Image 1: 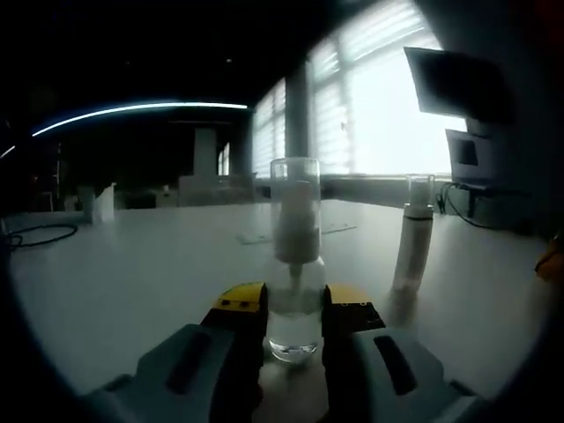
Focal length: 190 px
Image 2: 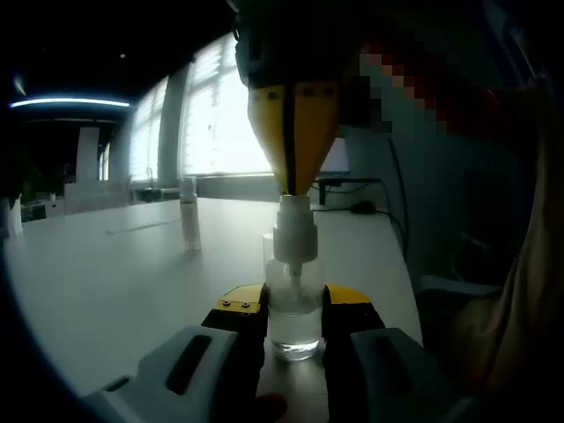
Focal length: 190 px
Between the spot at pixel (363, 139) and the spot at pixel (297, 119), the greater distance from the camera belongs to the spot at pixel (363, 139).
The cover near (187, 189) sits 0.30m from the camera.
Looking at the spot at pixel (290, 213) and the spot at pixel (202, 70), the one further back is the spot at pixel (202, 70).
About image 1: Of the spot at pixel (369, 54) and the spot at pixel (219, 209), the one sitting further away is the spot at pixel (369, 54).
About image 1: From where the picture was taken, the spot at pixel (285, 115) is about 2.83m away.
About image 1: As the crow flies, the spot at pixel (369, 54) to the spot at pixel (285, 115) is 1.79m.
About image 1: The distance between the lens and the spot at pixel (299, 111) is 2.44m.
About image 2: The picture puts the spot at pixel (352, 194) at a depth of 1.11m.
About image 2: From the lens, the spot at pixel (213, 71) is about 1.75m away.
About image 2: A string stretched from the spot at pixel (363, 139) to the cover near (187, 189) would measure 1.12m.
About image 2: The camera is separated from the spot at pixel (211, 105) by 1.78m.
